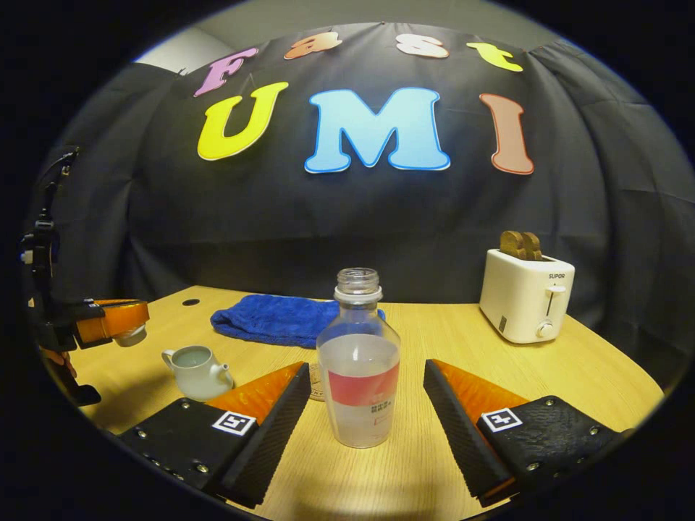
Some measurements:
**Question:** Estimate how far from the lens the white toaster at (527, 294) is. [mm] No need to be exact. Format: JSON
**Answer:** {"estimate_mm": 284}

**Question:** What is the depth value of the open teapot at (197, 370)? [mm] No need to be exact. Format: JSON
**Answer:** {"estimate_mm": 184}

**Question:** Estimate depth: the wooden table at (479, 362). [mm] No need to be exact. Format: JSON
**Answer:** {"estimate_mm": 285}

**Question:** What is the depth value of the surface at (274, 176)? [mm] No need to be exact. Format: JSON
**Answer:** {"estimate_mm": 568}

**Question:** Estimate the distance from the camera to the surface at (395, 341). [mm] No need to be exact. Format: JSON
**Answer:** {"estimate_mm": 139}

